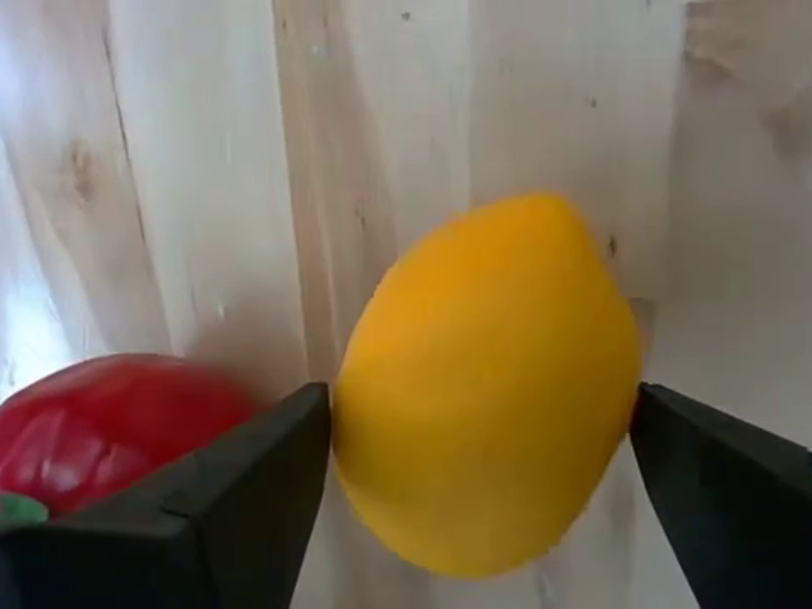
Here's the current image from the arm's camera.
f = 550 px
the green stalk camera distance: 0.11 metres
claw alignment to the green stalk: left 0.09 metres, down 0.02 metres
